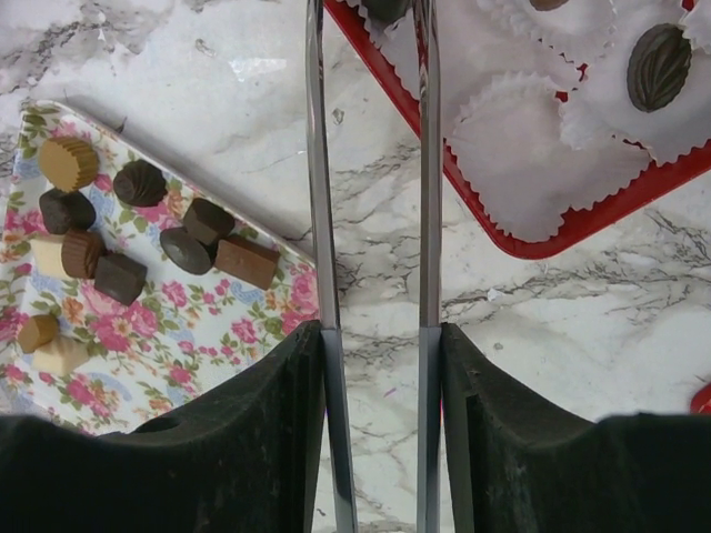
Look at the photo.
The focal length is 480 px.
Suppose the planner mirrors the frame horizontally. Which side, right or left, holds the flowered tray at [202, 324]?
[A] left
[B] right
Answer:
[B] right
If a printed copy of the photo were rotated by 180 degrees twice, where would the flowered tray at [202, 324] be, left or right?
[A] right
[B] left
Answer:
[B] left
